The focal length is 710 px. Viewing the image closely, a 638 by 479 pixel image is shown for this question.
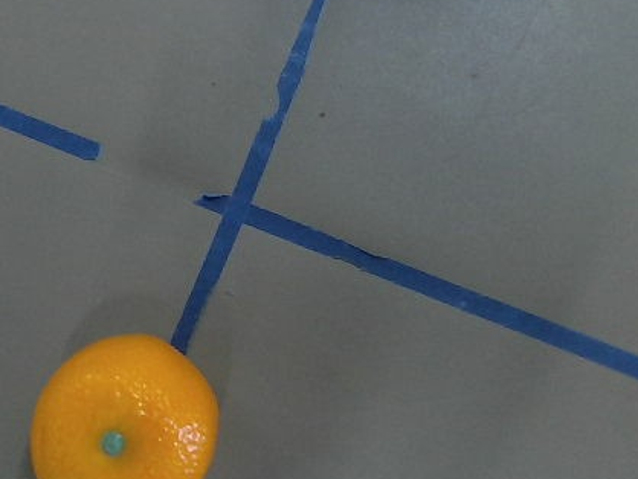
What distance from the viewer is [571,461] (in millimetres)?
329

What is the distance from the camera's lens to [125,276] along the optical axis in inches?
12.79

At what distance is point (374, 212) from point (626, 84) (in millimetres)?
134

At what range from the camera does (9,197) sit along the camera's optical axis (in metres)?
0.325

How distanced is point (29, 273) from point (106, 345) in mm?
68

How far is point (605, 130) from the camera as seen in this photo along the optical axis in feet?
1.117

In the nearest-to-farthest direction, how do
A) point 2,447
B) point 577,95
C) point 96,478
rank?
point 96,478, point 2,447, point 577,95

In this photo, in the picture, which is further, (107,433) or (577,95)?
(577,95)

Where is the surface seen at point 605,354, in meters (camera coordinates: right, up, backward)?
(0.128, -0.051, -0.334)

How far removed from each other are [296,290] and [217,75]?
0.360 feet

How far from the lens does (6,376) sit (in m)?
0.319

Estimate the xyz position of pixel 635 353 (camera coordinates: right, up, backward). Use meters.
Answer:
(0.142, -0.051, -0.334)

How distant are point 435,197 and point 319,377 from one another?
0.099m

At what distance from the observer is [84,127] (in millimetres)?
329

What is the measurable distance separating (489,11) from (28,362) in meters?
0.274

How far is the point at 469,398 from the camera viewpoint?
12.95 inches

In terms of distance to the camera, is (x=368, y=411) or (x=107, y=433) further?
(x=368, y=411)

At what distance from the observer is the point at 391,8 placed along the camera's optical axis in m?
0.340

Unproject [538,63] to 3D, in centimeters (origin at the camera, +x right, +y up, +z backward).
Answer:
(10.4, 8.4, -34.1)

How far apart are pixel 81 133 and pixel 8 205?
49 millimetres

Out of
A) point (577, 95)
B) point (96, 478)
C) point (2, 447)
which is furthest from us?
point (577, 95)

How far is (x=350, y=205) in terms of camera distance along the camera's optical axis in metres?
0.332

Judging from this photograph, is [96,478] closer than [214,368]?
Yes
